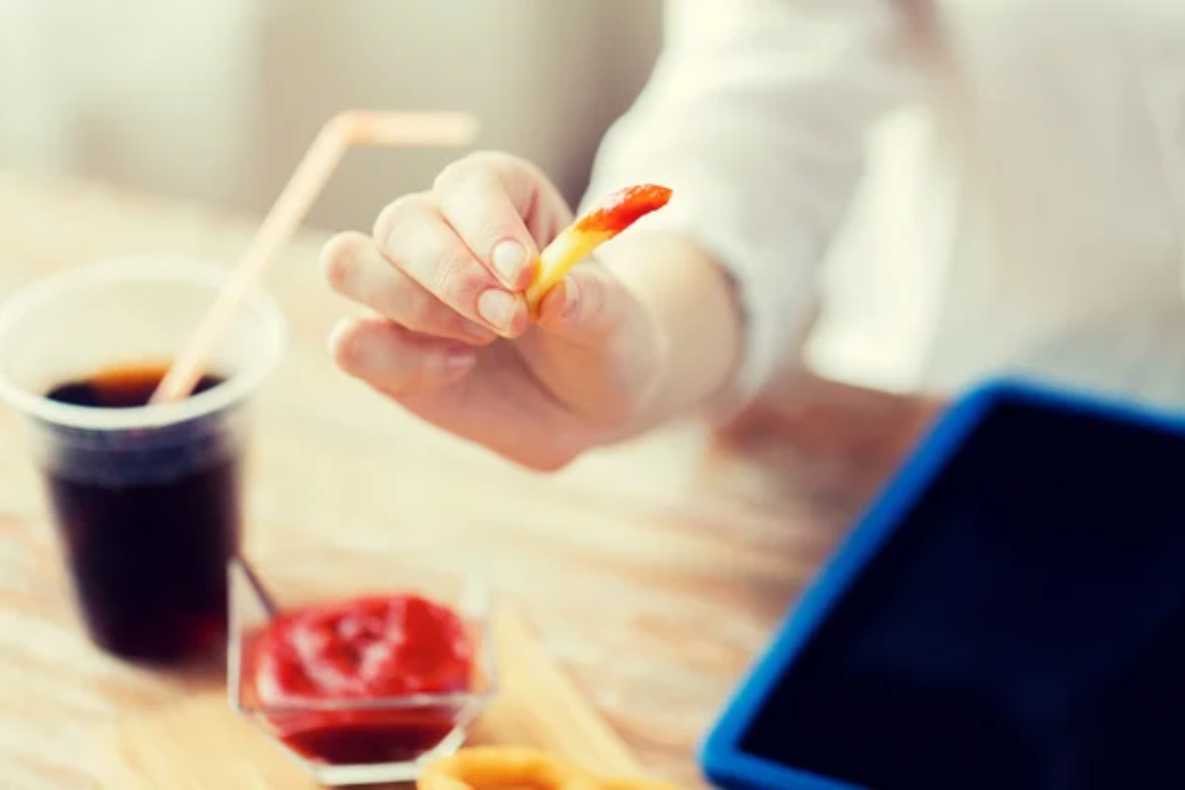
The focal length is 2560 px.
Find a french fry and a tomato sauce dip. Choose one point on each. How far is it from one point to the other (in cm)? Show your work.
French fry: at (593, 234), depth ≈ 70.6 cm
Tomato sauce dip: at (360, 678), depth ≈ 82.3 cm
Offset in the image plane ≈ 15.5 cm
Depth offset = 82.3 − 70.6 = 11.7 cm
Straight-line distance = √(offset in the image plane² + depth offset²) = √(15.5² + 11.7²) = 19.4 cm
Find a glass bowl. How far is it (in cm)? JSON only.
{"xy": [346, 715], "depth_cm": 80.8}
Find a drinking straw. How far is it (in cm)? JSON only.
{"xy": [295, 214], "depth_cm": 84.8}
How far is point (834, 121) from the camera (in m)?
1.060
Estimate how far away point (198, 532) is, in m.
0.870
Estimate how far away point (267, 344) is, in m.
0.892
